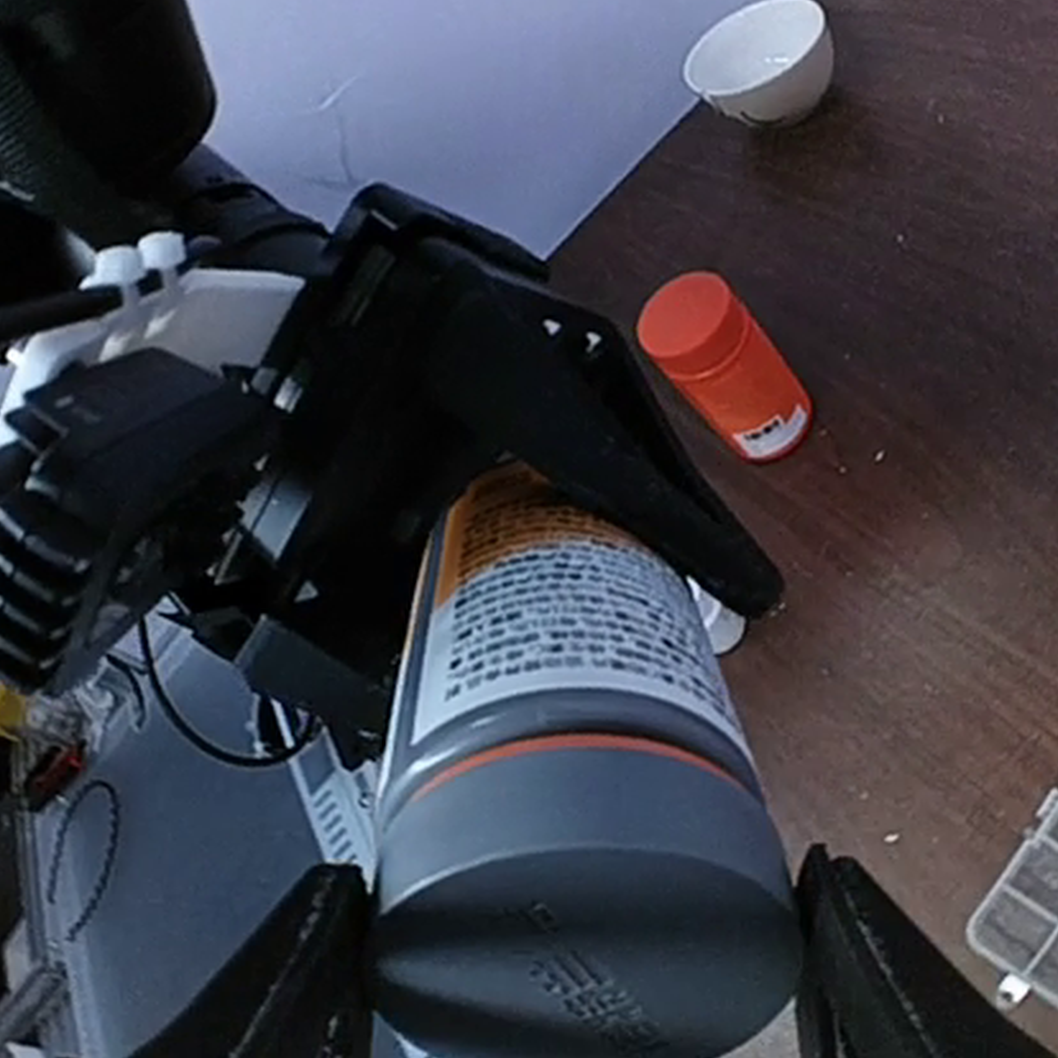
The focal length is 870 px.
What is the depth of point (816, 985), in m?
0.072
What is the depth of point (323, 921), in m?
0.076
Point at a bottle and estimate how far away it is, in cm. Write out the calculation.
Location: (701, 336)
Edges: (689, 400), (765, 336)
Size in pixels = √((765 - 689)² + (400 - 336)²) = 99 px
True size ≈ 5.0 cm
Depth = focal length × true size / size in pixels = 870 × 5.0 / 99 = 43.9 cm
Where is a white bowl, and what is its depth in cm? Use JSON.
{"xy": [765, 39], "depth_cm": 61.9}
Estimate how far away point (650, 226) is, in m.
0.653
